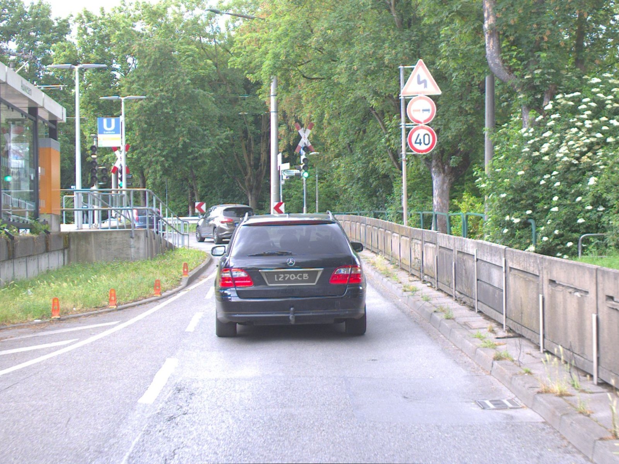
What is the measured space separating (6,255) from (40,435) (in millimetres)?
12608

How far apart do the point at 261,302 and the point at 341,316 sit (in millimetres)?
886

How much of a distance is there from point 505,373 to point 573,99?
16466 mm

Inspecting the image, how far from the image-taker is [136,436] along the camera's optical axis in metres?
9.10

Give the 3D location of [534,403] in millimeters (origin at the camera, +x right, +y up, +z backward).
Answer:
(1767, -1340, -10417)

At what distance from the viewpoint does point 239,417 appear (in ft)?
32.7

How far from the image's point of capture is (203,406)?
10382 mm

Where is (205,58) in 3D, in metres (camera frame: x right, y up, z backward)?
(-5.62, 9.37, -71.83)

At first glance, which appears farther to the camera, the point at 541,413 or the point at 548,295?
the point at 548,295

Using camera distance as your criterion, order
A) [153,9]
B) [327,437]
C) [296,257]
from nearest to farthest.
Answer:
[327,437], [296,257], [153,9]

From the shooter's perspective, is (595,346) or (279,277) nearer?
(595,346)

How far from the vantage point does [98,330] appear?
1709 centimetres

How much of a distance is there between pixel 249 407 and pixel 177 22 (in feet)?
208

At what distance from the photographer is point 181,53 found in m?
67.6

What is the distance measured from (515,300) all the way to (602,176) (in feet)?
40.9

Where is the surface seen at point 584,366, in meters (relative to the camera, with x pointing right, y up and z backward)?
(2.23, -1.09, -10.78)

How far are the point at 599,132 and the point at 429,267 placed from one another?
18.1 feet

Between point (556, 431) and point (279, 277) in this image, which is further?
point (279, 277)

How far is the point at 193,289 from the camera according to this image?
24.6 meters

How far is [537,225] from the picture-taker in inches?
1107

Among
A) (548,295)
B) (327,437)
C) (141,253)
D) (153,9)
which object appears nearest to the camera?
(327,437)

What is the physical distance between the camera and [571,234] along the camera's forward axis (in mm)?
26422

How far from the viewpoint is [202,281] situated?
26816mm
